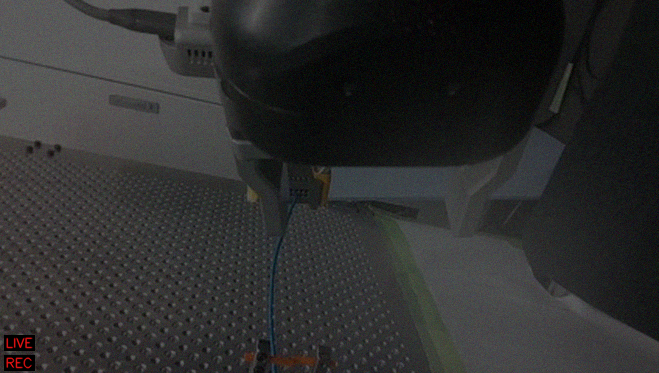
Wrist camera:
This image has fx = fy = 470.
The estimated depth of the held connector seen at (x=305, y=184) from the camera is 0.357 metres.
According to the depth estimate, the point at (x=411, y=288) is 0.630 metres from the camera.
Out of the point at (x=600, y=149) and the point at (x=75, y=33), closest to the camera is the point at (x=600, y=149).
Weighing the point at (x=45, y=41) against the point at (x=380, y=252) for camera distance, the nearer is the point at (x=380, y=252).
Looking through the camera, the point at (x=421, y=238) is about 0.808 metres away.
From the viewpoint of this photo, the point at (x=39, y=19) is 1.131 metres away.
